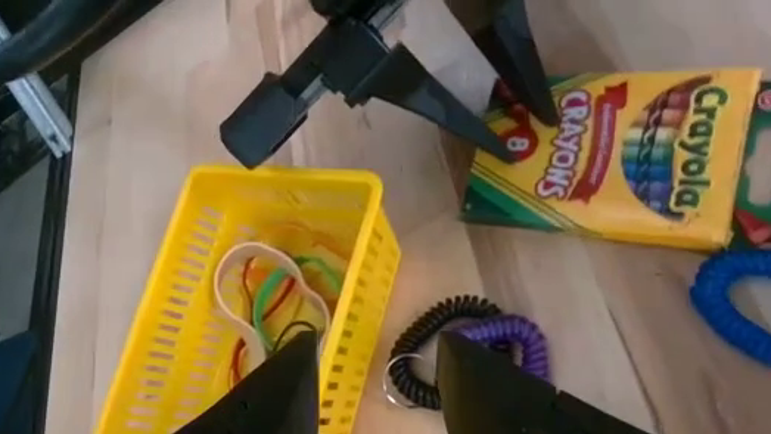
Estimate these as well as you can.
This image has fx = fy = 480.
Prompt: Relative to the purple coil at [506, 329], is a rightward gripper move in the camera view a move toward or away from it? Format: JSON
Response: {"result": "toward"}

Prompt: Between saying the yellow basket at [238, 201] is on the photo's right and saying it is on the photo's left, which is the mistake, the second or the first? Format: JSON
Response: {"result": "the first"}

